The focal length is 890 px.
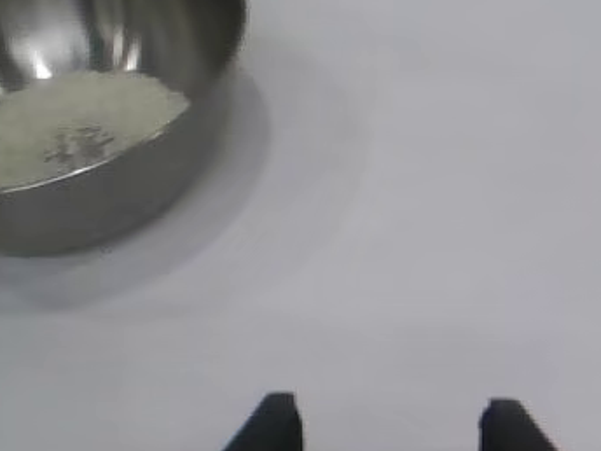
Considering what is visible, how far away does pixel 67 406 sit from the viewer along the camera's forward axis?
0.39 metres

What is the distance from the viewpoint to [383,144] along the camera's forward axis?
46.9 centimetres

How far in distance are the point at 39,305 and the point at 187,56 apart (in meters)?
0.16

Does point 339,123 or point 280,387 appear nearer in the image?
point 280,387

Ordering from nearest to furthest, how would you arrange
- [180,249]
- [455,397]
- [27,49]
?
[455,397], [180,249], [27,49]

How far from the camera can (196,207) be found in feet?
1.49

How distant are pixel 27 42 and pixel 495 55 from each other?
0.26 metres

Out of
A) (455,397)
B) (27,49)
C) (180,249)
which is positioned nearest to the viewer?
(455,397)

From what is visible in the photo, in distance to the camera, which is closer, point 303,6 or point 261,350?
point 261,350

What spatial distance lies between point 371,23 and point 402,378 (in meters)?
0.25

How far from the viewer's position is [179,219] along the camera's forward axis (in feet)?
1.48

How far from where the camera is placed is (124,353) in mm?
402

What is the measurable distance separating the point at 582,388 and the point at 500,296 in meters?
0.06

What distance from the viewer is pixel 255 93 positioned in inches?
20.02

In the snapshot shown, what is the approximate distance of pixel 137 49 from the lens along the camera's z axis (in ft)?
1.70

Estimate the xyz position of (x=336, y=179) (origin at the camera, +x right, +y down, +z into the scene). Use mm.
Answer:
(18, -24, 457)

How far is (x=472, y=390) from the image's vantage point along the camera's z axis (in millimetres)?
367

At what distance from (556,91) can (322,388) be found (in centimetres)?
21.9

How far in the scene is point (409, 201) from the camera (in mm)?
440

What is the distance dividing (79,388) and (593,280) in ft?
0.75

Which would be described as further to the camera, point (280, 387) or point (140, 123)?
point (140, 123)

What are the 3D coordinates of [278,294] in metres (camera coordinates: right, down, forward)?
(-0.010, 0.032, 0.413)

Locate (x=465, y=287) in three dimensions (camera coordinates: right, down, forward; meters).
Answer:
(0.075, 0.028, 0.401)
